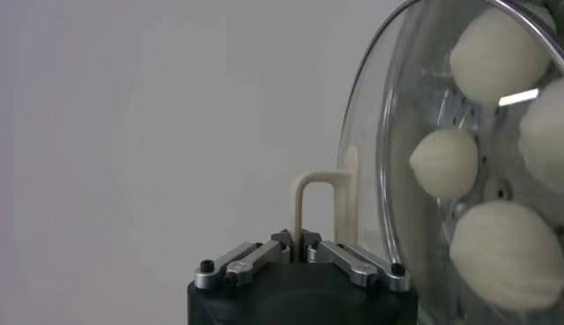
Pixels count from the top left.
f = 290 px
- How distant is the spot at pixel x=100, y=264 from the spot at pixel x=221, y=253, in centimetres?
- ~23 centimetres
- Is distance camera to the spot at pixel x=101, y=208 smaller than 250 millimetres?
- no
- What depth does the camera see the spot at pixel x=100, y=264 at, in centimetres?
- The camera is 53 centimetres from the spot at pixel x=100, y=264.
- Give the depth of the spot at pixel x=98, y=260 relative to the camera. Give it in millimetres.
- Estimated at 533 millimetres.
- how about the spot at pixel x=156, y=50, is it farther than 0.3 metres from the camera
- yes
